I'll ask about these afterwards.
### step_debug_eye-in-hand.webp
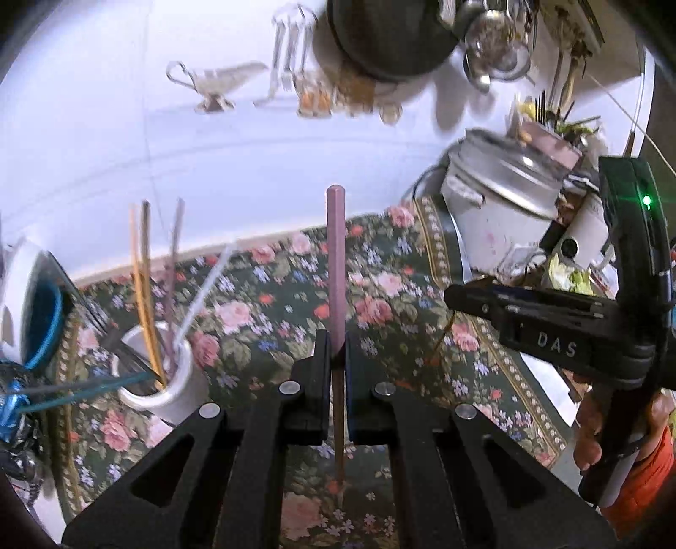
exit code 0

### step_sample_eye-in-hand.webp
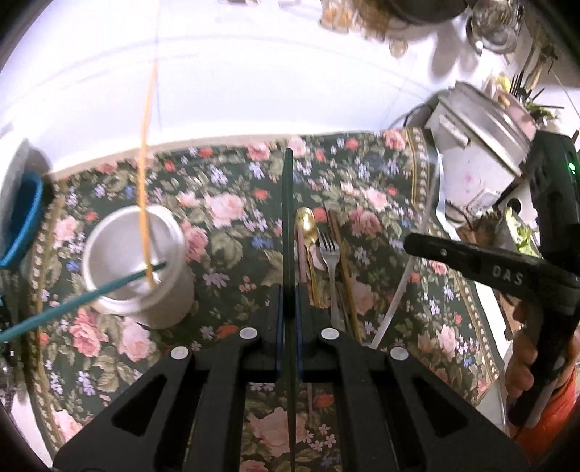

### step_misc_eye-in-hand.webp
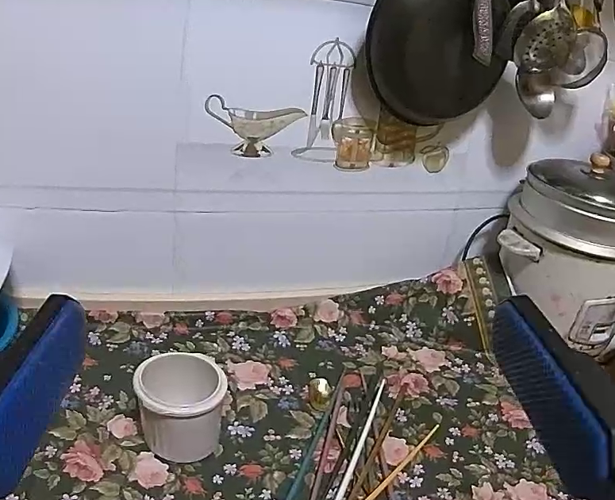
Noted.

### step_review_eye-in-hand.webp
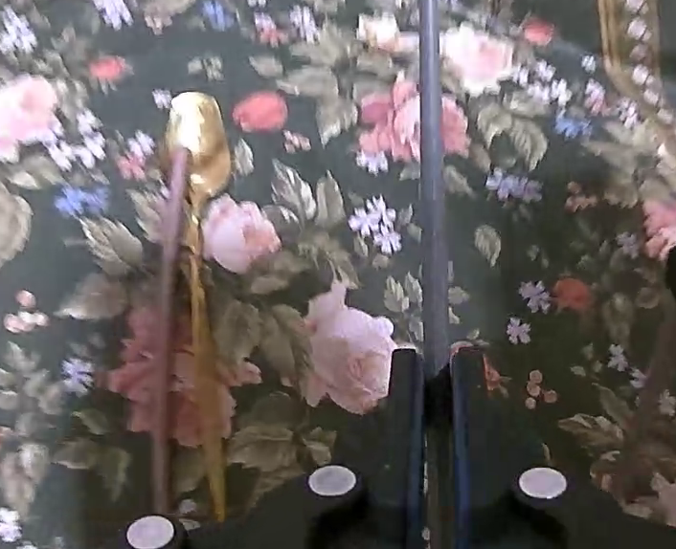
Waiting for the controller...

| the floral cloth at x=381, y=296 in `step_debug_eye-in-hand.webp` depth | 42 cm |
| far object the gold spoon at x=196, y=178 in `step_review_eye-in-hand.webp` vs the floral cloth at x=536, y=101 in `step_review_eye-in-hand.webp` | the floral cloth |
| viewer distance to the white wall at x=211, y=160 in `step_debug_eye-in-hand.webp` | 31 cm |
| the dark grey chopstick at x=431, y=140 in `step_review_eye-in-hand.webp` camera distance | 14 cm |
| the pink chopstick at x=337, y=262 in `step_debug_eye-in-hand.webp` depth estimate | 10 cm |
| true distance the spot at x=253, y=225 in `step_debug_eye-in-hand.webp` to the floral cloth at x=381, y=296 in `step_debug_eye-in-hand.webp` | 25 cm |
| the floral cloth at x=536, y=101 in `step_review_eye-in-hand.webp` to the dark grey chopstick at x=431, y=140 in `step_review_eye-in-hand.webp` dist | 21 cm |
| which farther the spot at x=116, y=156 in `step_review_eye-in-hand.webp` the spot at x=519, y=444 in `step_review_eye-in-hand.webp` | the spot at x=116, y=156 in `step_review_eye-in-hand.webp` |
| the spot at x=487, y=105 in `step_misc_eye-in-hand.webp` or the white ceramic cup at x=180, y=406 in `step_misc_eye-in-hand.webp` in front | the white ceramic cup at x=180, y=406 in `step_misc_eye-in-hand.webp` |
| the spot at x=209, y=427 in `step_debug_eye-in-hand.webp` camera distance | 6 cm |
